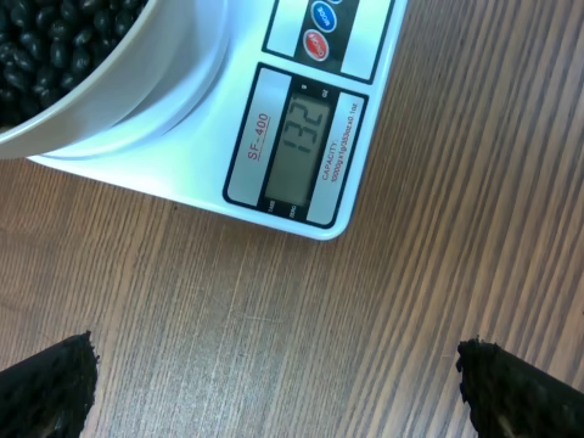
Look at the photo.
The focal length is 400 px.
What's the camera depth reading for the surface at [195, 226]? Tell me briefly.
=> In camera coordinates, the surface at [195, 226] has a depth of 8.2 inches.
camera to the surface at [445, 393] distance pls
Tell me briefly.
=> In this image, the depth of the surface at [445, 393] is roughly 8.1 inches.
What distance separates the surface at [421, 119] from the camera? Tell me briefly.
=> From where the picture was taken, the surface at [421, 119] is about 8.1 inches away.
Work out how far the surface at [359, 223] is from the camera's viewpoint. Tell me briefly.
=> Seen from the camera, the surface at [359, 223] lies at a depth of 8.1 inches.
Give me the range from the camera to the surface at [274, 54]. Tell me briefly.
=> The surface at [274, 54] lies at roughly 7.3 inches from the camera.
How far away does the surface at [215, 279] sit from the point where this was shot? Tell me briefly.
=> Along the camera's viewing axis, the surface at [215, 279] is 8.2 inches out.
